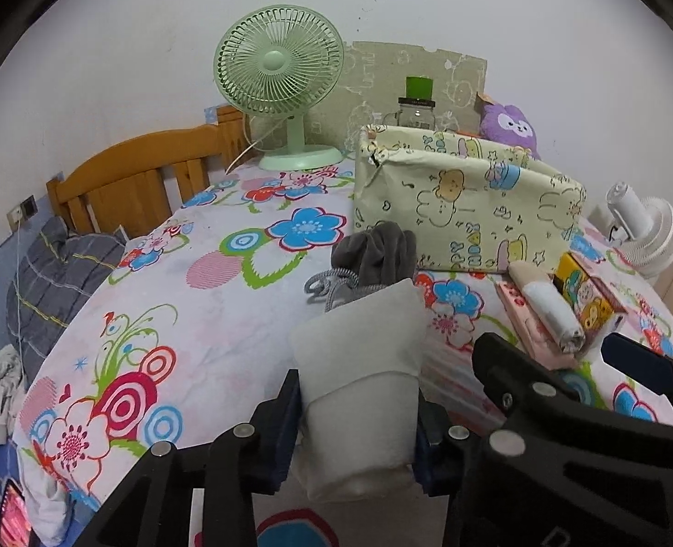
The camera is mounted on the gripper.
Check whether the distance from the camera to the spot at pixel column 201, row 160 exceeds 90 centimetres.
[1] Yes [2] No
2
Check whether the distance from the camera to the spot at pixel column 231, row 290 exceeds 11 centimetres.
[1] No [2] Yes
2
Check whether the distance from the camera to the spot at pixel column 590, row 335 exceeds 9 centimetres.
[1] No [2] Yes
2
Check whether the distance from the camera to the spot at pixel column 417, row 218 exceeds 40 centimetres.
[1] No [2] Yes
1
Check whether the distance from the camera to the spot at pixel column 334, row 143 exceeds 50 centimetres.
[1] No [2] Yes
2
